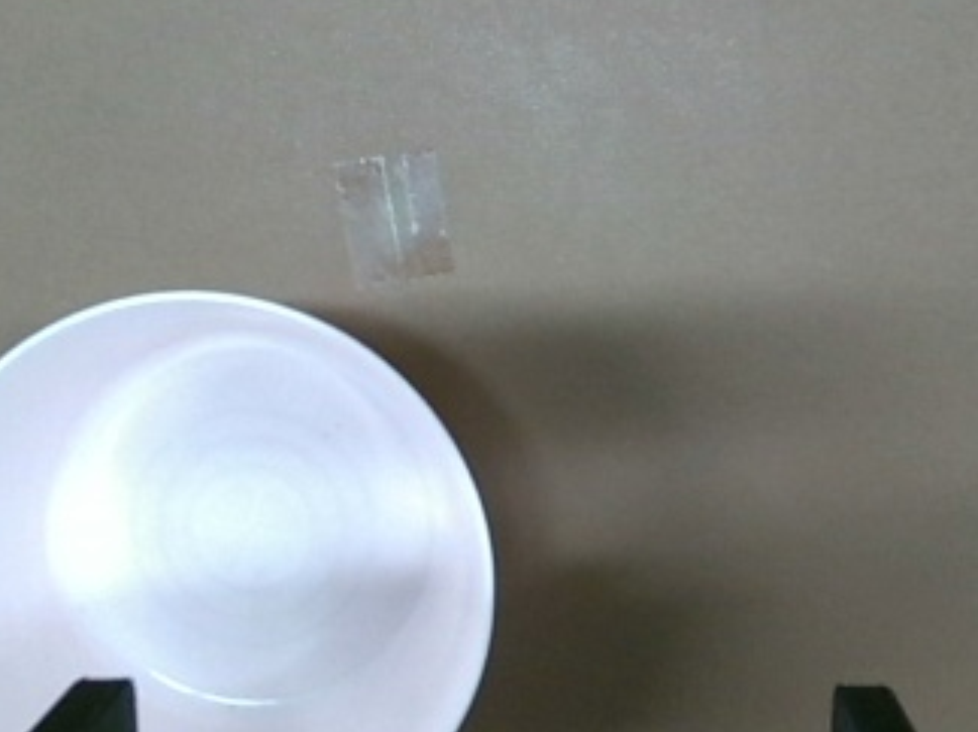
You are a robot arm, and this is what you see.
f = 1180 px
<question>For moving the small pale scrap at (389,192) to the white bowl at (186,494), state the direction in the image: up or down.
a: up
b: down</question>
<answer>b</answer>
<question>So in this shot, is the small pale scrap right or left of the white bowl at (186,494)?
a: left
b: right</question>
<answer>b</answer>
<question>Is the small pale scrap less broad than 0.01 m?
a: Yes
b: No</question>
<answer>b</answer>
